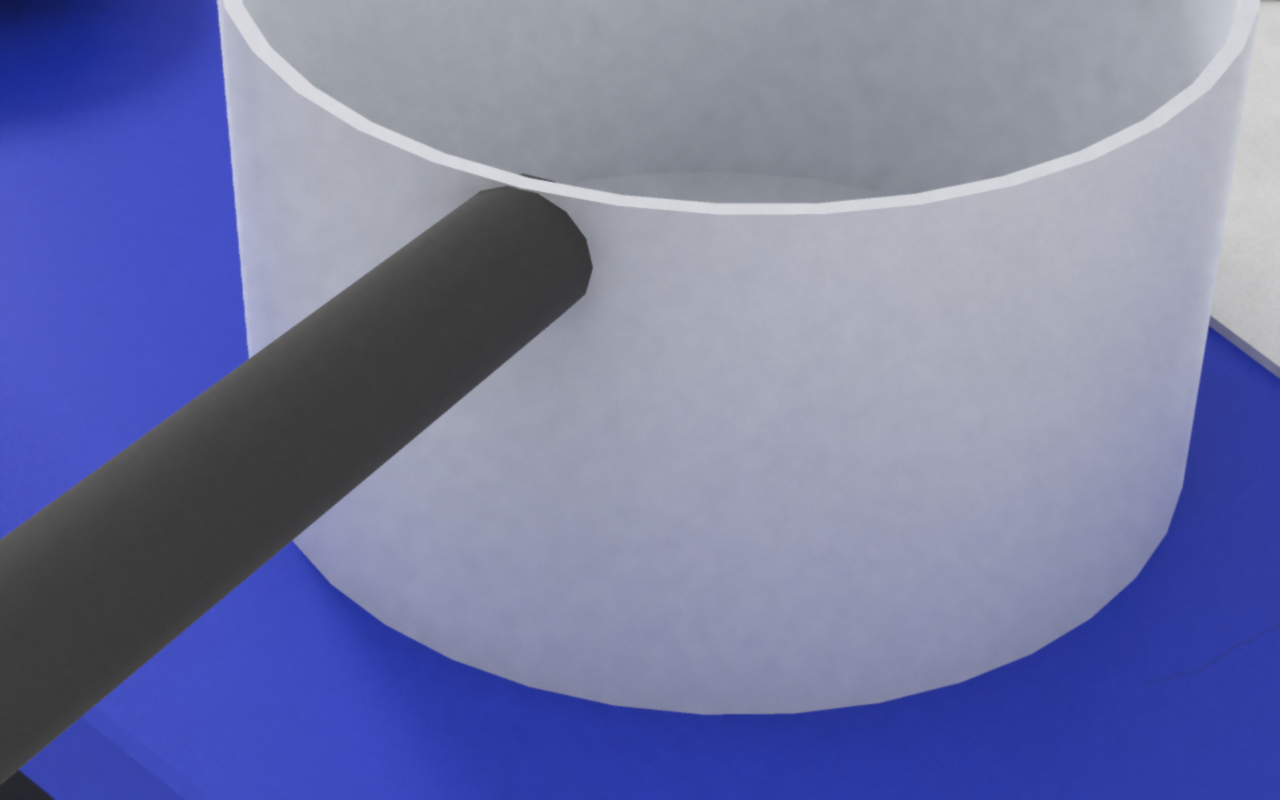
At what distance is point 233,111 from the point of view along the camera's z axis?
1.870ft

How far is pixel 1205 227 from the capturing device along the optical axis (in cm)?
56.6

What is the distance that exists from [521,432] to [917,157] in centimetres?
16.7

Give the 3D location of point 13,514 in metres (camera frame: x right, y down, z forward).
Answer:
(-0.107, 0.020, 0.607)

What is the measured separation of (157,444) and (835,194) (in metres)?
0.283

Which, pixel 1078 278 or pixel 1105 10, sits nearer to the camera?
pixel 1078 278

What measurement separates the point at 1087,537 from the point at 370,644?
0.387 feet

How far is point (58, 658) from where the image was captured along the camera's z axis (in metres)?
0.391

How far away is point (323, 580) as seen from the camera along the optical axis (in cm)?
59.3

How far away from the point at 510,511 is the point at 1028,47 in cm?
16.1

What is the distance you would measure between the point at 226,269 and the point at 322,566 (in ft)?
0.322

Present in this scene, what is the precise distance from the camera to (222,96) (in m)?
0.726

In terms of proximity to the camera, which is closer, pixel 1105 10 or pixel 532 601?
pixel 532 601

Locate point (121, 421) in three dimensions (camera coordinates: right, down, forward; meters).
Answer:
(-0.092, 0.004, 0.630)

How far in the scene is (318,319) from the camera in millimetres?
468

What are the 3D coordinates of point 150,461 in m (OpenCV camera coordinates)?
(-0.058, 0.007, 0.424)

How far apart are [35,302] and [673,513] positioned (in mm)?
171

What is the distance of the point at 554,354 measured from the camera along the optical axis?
1.741 feet

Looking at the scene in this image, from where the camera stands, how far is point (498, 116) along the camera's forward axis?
2.219 ft

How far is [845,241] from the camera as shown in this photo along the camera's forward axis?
514 millimetres

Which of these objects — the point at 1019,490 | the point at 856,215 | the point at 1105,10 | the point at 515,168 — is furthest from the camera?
the point at 515,168

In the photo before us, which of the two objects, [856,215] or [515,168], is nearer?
[856,215]

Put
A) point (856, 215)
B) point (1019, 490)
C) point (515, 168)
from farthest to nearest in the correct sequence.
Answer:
point (515, 168), point (1019, 490), point (856, 215)
